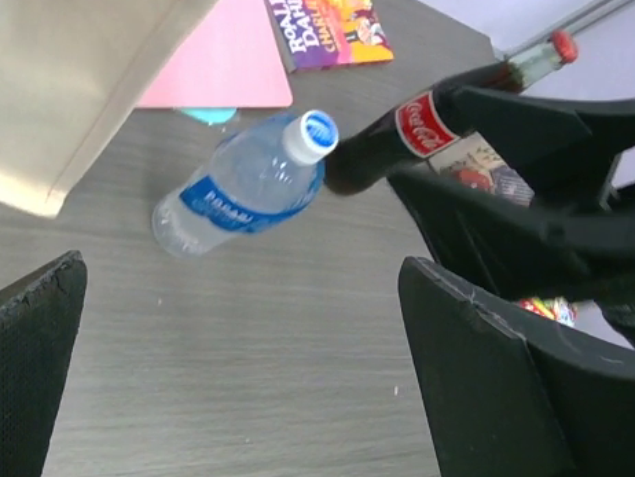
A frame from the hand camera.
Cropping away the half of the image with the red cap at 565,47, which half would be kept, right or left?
Left.
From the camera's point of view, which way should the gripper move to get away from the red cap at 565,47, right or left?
Left.
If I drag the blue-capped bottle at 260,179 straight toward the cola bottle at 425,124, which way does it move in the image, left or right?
Right.
